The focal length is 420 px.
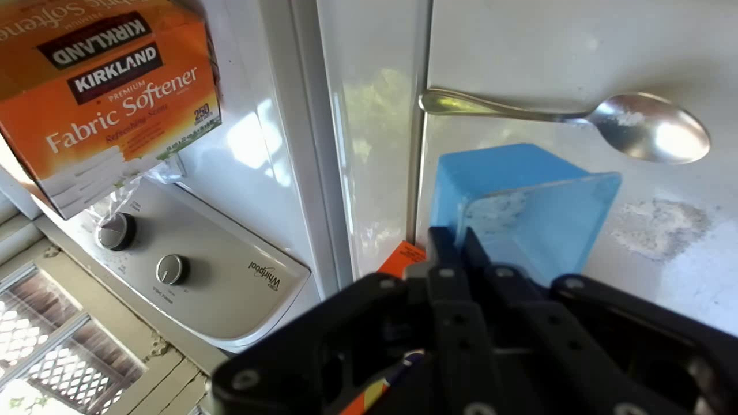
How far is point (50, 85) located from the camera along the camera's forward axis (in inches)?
12.10

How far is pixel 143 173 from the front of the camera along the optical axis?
0.422 metres

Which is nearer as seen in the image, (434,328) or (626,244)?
(434,328)

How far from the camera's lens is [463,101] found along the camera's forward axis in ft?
0.900

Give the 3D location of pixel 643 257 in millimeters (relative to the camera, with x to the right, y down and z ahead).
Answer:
(169, 31, 265)

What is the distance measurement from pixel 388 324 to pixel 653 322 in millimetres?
66

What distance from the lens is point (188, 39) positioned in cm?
39.0

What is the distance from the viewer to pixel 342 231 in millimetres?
617

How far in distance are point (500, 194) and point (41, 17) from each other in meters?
0.366

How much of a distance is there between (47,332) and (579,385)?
1.280 meters

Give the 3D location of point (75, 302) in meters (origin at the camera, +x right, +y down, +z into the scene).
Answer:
(-0.752, 0.236, 1.070)

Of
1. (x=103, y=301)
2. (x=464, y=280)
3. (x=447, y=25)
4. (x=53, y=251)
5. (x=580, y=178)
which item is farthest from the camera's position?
(x=53, y=251)

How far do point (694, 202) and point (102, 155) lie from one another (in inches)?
17.16

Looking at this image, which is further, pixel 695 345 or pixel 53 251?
pixel 53 251

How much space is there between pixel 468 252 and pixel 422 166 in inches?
7.98

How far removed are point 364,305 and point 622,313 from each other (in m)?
0.066

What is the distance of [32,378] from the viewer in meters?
0.949

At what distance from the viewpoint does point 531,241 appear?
17.7 cm

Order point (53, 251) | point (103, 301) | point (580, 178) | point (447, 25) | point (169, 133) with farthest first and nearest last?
point (53, 251) → point (103, 301) → point (169, 133) → point (447, 25) → point (580, 178)

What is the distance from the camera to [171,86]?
15.75 inches

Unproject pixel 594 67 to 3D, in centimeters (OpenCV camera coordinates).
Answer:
(11.3, -7.2, 21.5)

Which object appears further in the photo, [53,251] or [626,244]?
[53,251]

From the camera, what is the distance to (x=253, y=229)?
67.5cm
